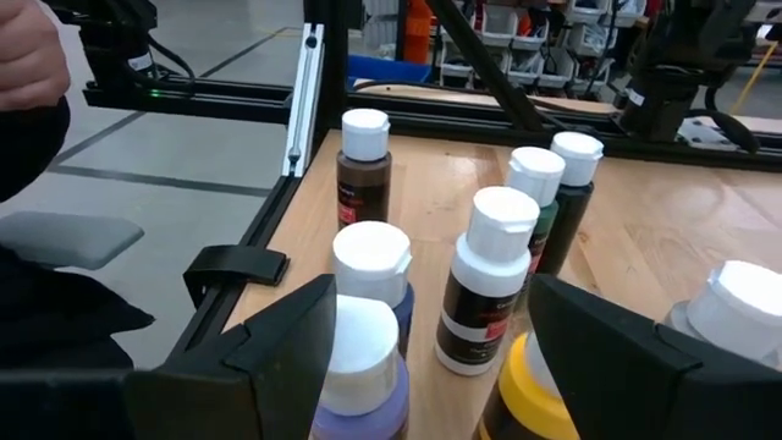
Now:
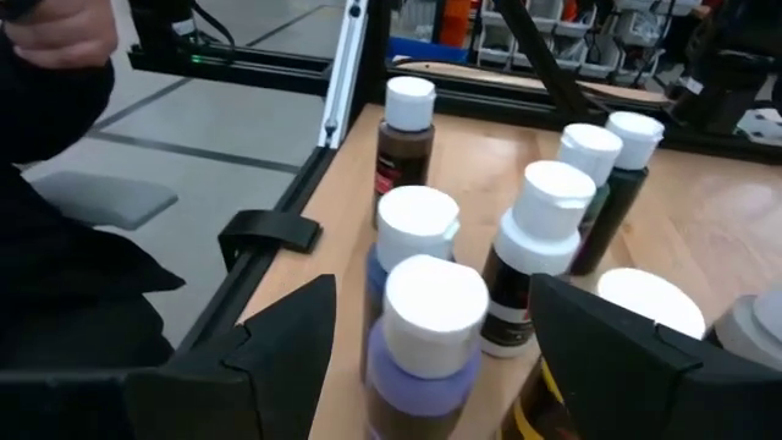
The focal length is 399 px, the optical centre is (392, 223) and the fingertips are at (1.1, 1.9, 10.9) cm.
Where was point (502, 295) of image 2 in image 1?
[463, 316]
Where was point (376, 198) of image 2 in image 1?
[337, 230]
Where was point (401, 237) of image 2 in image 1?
[356, 273]
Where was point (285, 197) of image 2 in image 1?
[250, 230]
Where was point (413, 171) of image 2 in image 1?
[374, 198]
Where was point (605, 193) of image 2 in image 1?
[554, 210]
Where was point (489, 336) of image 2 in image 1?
[454, 356]
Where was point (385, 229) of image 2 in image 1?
[341, 266]
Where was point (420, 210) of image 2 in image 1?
[372, 246]
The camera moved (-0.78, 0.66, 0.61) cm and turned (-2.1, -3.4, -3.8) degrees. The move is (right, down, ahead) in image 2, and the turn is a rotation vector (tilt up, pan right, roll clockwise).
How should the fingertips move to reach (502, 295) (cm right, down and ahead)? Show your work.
Match in image 1: (463, 316)
Lens distortion: small
With the camera's turn undone = (463, 316) rotated by (2.1, 3.4, 3.8) degrees = (481, 307)
Shift in x = 481 - 502 = -21 px
Pixels from centre = 481 - 392 = 89 px
Depth = (focal length × move right - pixels from centre × move ahead) / shift = (399 × (-0.78) - 89 × 0.61) / (-21) = (-311.22 - 54.29) / (-21) = -365.51 / (-21) = 17.4 cm
Right of the camera = (x - centre x) × depth / focal length = (502 - 392) × 17.4 / 399 = 4.8 cm
Down from the camera = (y - centre y) × depth / focal length = (295 - 223) × 17.4 / 399 = 3.1 cm
Offset = (right, down, depth) - fingertips = (4.8, 3.1, 17.4) - (1.1, 1.9, 10.9) = (3.7, 1.2, 6.5) cm
Would the fingertips close on that exact spot? no
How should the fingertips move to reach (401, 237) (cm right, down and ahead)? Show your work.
Match in image 1: (356, 273)
Lens distortion: small
With the camera's turn undone = (356, 273) rotated by (2.1, 3.4, 3.8) degrees = (377, 256)
Shift in x = 377 - 401 = -24 px
Pixels from centre = 377 - 392 = -15 px
Depth = (focal length × move right - pixels from centre × move ahead) / shift = (399 × (-0.78) - (-15) × 0.61) / (-24) = (-311.22 - (-9.15)) / (-24) = -302.07 / (-24) = 12.6 cm
Right of the camera = (x - centre x) × depth / focal length = (401 - 392) × 12.6 / 399 = 0.3 cm
Down from the camera = (y - centre y) × depth / focal length = (237 - 223) × 12.6 / 399 = 0.4 cm
Offset = (right, down, depth) - fingertips = (0.3, 0.4, 12.6) - (1.1, 1.9, 10.9) = (-0.8, -1.5, 1.7) cm
Would the fingertips close on that exact spot? no
